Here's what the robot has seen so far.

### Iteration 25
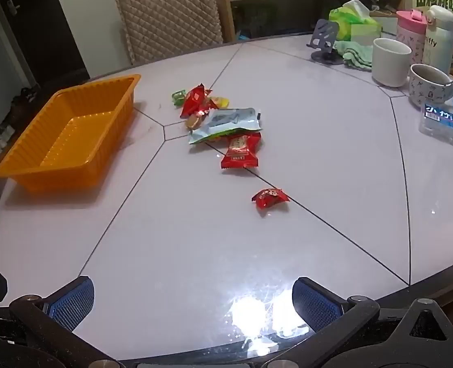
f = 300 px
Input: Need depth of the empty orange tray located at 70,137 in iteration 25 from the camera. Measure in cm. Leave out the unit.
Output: 56.1

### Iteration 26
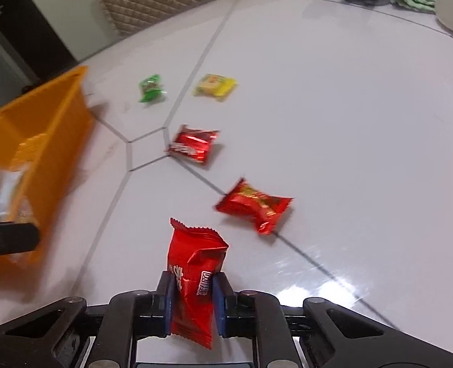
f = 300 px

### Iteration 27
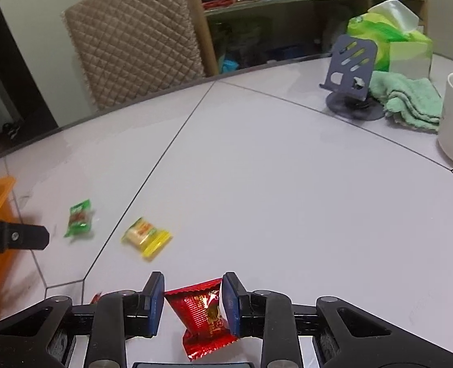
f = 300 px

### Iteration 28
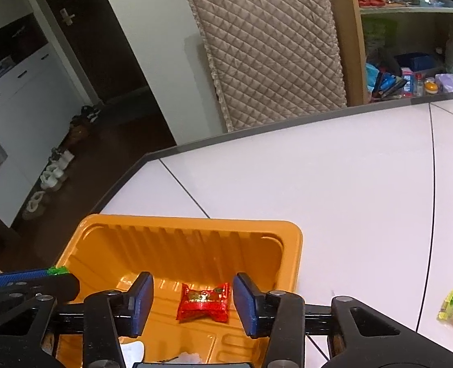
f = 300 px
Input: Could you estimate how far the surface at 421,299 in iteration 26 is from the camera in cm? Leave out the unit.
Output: 15.6
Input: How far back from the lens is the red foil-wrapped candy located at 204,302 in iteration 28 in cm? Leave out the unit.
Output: 24.2
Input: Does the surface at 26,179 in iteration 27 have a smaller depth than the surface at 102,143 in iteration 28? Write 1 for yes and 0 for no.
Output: 1
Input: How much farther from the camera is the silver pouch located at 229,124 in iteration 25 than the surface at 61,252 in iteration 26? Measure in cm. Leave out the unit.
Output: 19.9
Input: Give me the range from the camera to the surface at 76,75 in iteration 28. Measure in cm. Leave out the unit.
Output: 258.3
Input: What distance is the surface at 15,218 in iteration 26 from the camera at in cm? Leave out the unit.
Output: 21.9
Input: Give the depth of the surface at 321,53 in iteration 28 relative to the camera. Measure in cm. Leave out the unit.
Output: 88.7
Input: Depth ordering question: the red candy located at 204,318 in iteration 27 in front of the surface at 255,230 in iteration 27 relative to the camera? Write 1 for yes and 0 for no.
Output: 1
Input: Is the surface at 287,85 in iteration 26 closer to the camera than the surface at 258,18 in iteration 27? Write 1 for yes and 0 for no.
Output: 1
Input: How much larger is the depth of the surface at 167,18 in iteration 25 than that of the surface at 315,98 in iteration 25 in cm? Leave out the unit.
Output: 65.0
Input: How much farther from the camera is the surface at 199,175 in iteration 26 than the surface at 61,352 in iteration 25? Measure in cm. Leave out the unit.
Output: 21.3
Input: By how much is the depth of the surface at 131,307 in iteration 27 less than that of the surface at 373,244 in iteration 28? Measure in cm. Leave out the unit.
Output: 16.9
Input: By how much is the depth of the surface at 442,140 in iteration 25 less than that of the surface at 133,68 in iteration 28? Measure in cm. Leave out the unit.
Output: 220.4
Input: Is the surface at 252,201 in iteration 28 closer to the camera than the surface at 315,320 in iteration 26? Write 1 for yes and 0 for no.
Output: 0
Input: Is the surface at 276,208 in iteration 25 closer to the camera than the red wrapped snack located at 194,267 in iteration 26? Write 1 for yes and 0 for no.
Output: 0
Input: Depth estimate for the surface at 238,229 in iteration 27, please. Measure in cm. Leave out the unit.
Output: 26.9
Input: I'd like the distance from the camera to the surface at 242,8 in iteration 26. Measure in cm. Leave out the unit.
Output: 46.3
